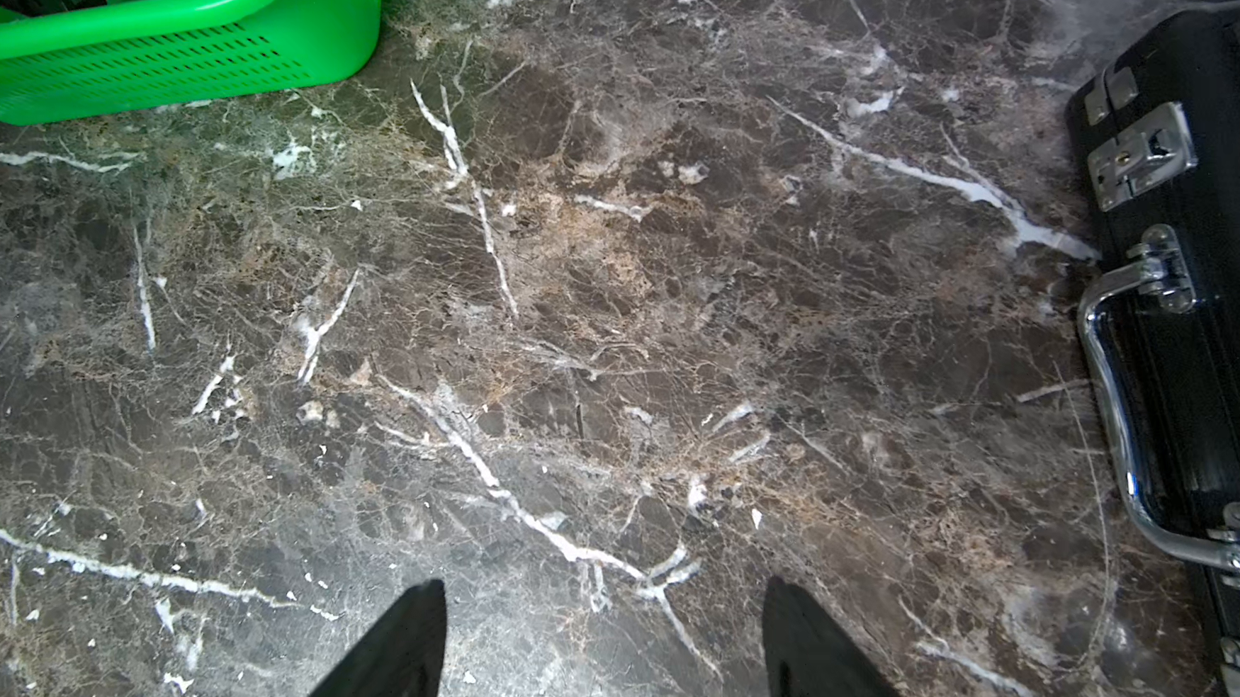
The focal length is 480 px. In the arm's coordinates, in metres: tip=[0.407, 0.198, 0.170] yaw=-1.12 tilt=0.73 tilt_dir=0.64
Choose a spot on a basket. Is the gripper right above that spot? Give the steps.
Basket: pixel (146, 56)
Where the gripper would land: (650, 515)
Offset right in the picture ≈ -0.287 m
Offset up in the picture ≈ 0.236 m
Picture right, in the arm's axes = (cos(yaw), sin(yaw)) = (cos(-1.12), sin(-1.12)) = (0.436, -0.900)
Picture up, in the arm's axes = (-sin(yaw), cos(yaw)) = (0.900, 0.436)
Move = offset right × picture right + offset up × picture up = -0.287 × (0.436, -0.900) + 0.236 × (0.900, 0.436) = (0.087, 0.361) m
Target = tip + move = (0.407, 0.198) + (0.087, 0.361) = (0.494, 0.559) m
Distance to move = √(0.087² + 0.361²) = 0.371 m
Lined up (within 0.02 m)? 0.371 ≥ 0.02, so no
